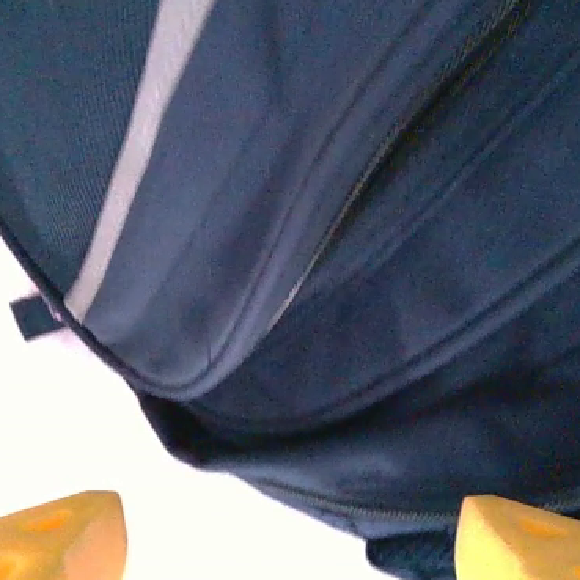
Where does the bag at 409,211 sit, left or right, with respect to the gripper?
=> That's right.
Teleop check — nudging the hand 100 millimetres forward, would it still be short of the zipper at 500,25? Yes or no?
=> no
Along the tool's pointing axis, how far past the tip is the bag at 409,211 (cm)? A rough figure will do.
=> 7 centimetres ahead.
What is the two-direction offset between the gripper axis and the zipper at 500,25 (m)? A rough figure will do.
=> The gripper should go 0.04 metres right and 0.07 metres up.
